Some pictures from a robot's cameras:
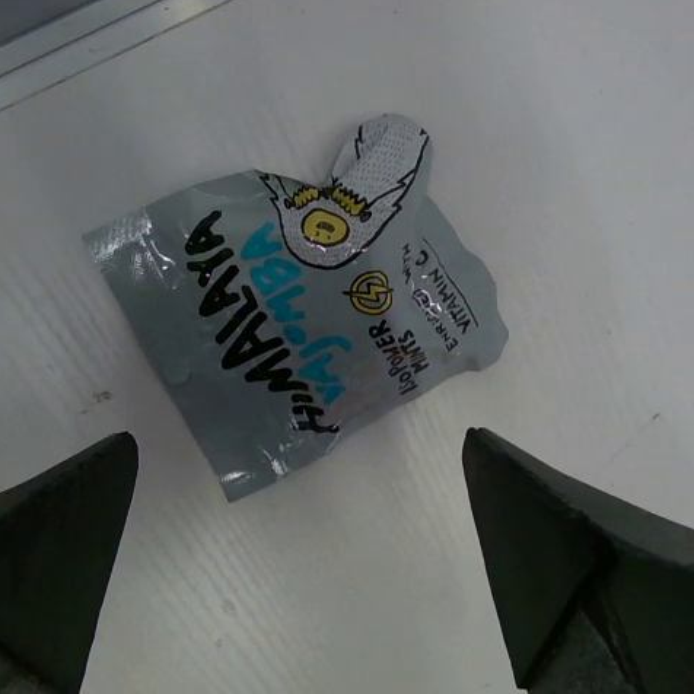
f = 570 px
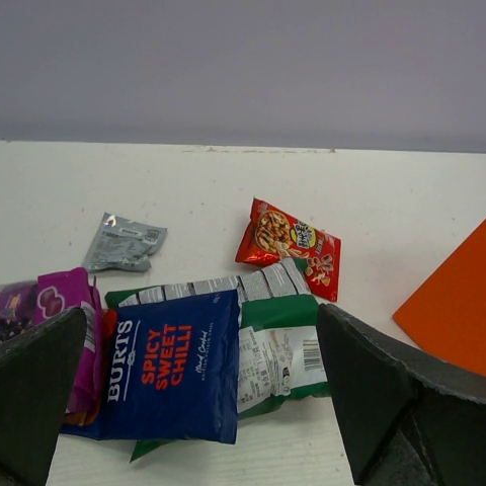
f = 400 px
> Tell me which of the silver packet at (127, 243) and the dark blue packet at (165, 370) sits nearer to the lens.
dark blue packet
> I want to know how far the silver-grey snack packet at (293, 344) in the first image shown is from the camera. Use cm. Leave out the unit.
16.7
